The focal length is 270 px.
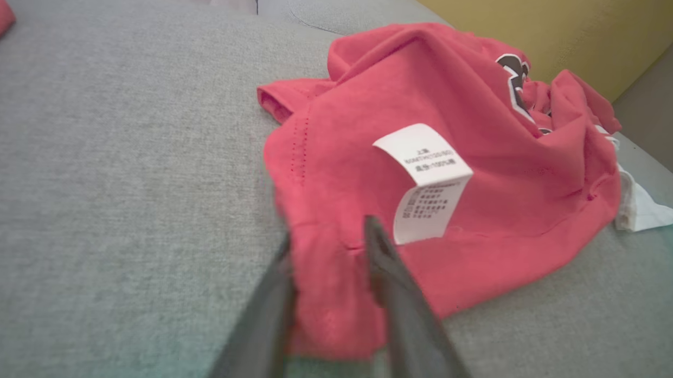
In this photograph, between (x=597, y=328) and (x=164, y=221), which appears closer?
(x=164, y=221)

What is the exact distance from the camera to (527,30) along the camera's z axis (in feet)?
2.16

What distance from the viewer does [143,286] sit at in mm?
80

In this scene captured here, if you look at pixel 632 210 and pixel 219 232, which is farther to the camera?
pixel 632 210

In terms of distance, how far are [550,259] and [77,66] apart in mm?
256

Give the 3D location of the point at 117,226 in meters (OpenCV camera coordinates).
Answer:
(-0.076, 0.013, 0.089)

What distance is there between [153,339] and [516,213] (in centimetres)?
16.0

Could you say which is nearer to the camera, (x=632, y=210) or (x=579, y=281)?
(x=579, y=281)

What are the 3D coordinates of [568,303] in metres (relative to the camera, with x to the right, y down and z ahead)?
(0.117, 0.058, 0.127)

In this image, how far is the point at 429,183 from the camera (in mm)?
93

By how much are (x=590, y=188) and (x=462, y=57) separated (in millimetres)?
107

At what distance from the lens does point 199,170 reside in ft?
0.37

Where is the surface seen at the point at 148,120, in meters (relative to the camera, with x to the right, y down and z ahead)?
(-0.088, -0.032, 0.123)

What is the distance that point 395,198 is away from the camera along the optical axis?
111 mm

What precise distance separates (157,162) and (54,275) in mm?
52

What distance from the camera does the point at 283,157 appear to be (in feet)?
0.38

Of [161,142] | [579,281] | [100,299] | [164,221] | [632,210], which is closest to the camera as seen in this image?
[100,299]

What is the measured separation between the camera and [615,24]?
53.6cm

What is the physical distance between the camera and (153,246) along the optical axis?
8.8cm

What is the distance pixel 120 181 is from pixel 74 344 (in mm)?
57

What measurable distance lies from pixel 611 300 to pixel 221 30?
0.32 m

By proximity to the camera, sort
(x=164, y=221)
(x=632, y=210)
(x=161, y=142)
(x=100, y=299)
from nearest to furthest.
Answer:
(x=100, y=299), (x=164, y=221), (x=161, y=142), (x=632, y=210)

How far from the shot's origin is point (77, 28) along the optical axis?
0.16m
